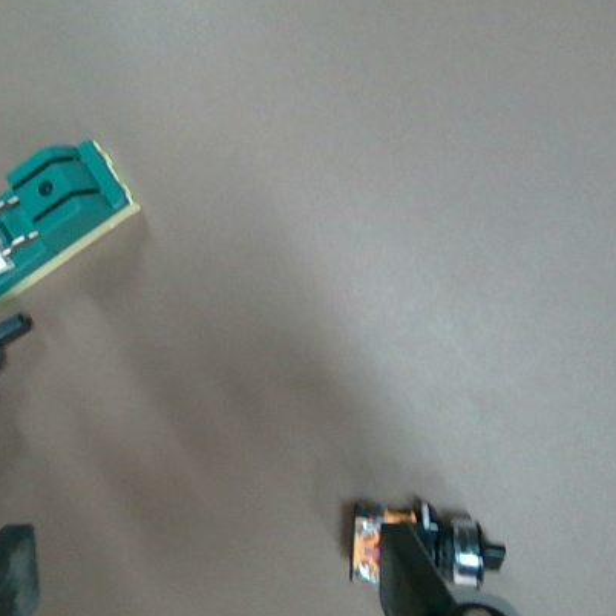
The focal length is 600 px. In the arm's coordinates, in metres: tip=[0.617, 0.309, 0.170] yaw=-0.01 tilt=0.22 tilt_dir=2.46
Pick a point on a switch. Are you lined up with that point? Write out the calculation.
Switch: pixel (43, 219)
Where the gripper would land: (278, 438)
Gap right in the image ≈ -0.119 m
Gap up in the image ≈ 0.123 m
Image right, in the arm's axes = (cos(yaw), sin(yaw)) = (cos(-0.01), sin(-0.01)) = (1.000, -0.010)
Image up, in the arm's axes = (-sin(yaw), cos(yaw)) = (0.010, 1.000)
Move = gap right × image right + gap up × image up = -0.119 × (1.000, -0.010) + 0.123 × (0.010, 1.000) = (-0.118, 0.124) m
New position = tip + move = (0.617, 0.309) + (-0.118, 0.124) = (0.499, 0.433) m
Length of the move = √((-0.118)² + 0.124²) = 0.171 m
Lined up (within 0.02 m)? 0.171 ≥ 0.02, so no
